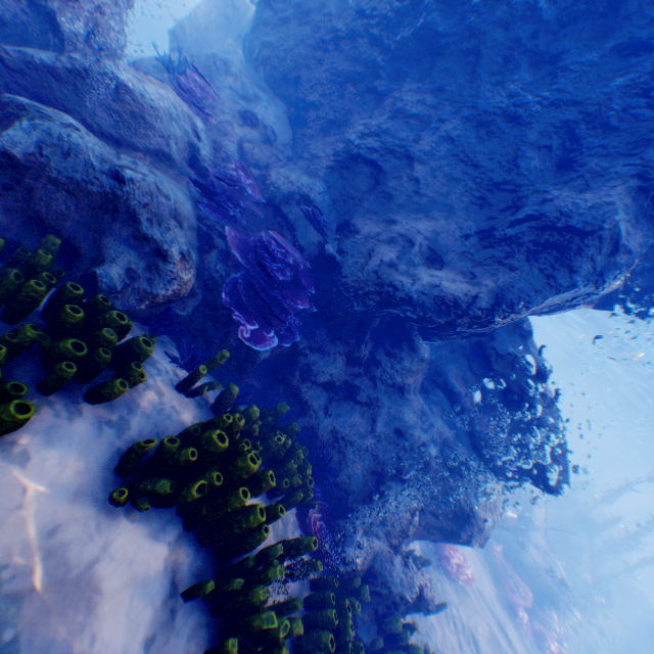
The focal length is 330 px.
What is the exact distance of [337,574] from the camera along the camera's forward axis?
4.78 meters

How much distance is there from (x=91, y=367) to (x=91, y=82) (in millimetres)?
4885

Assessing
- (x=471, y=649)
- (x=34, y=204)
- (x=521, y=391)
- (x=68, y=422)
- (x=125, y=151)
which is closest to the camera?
(x=68, y=422)

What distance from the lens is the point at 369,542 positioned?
5039 millimetres

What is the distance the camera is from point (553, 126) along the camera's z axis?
5.90 meters

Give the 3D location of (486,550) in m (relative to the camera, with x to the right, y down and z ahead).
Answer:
(6.93, 9.68, 14.17)

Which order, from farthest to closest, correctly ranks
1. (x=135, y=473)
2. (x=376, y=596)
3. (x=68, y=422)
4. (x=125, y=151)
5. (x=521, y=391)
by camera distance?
1. (x=521, y=391)
2. (x=125, y=151)
3. (x=376, y=596)
4. (x=135, y=473)
5. (x=68, y=422)

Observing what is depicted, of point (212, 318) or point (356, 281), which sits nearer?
point (212, 318)

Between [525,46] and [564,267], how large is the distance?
430 cm

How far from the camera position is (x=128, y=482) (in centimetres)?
276

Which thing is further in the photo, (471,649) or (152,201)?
(471,649)

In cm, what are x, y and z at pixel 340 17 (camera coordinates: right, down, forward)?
(32, -725, 767)

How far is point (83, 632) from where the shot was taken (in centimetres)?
209

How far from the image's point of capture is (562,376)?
189 ft

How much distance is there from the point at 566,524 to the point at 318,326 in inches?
1060

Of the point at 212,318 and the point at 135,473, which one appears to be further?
the point at 212,318

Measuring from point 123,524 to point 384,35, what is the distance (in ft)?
31.7

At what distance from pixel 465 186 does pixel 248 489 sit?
6462mm

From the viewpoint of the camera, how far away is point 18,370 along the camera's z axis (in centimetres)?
260

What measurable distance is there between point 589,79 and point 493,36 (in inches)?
74.9

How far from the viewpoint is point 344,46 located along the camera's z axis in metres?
7.67

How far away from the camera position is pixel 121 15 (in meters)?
6.29

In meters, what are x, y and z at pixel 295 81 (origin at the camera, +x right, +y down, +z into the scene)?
(-0.82, -6.45, 8.59)
